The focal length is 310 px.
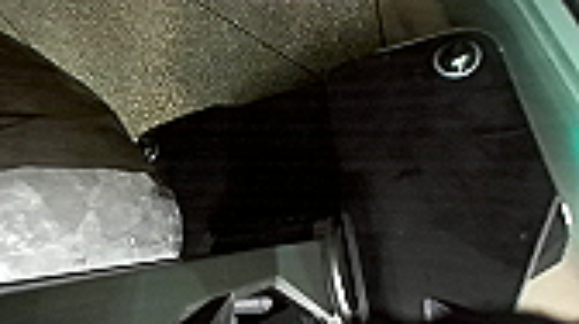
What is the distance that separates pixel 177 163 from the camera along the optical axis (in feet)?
1.911

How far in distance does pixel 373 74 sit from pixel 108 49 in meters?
0.916

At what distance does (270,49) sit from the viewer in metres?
0.820

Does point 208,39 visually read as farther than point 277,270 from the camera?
Yes

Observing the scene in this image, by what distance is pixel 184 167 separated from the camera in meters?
0.573

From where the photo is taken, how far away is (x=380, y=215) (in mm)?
407

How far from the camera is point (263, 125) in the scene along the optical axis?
21.13 inches

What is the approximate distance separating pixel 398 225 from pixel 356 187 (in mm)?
72

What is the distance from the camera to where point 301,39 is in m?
0.787

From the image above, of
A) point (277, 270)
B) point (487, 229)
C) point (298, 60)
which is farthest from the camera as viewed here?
point (298, 60)

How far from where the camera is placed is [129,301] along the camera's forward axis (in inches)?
5.18

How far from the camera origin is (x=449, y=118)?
1.327 feet

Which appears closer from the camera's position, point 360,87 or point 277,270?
point 277,270

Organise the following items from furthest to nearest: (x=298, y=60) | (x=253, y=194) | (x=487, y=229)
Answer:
1. (x=298, y=60)
2. (x=253, y=194)
3. (x=487, y=229)

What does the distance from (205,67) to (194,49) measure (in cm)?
6.3

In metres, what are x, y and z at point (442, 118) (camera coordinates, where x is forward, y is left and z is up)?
(0.408, -0.202, 0.057)

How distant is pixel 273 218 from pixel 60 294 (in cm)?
37.2

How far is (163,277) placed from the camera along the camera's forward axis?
15.2cm

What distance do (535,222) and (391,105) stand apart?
0.716 feet

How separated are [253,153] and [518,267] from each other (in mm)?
387

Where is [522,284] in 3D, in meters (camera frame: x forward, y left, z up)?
(0.337, -0.254, -0.134)

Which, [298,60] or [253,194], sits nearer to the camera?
[253,194]

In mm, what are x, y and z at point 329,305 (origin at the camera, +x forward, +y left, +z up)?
(328, -43, -152)
